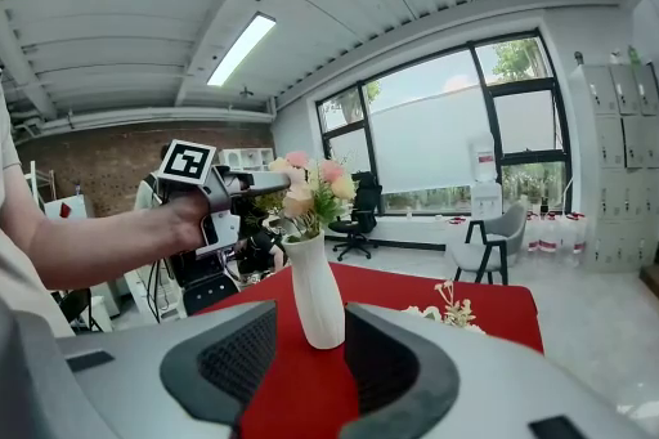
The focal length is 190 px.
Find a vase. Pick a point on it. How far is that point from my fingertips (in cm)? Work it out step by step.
Where the fingertips would meet: pixel (300, 299), depth ~ 10.7 cm
Vase: pixel (318, 298), depth ~ 32.0 cm
Ahead = object depth - fingertip depth = 32.0 - 10.7 = 21.3 cm
Right of the fingertips ~ 1.7 cm
Down from the fingertips ~ 10.4 cm
Straight-line distance = sqrt(ahead**2 + right**2 + down**2) = sqrt(21.3**2 + 1.7**2 + 10.4**2) = 23.8 cm
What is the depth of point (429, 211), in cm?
261.0
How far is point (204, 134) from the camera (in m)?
3.011
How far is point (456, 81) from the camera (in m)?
1.872
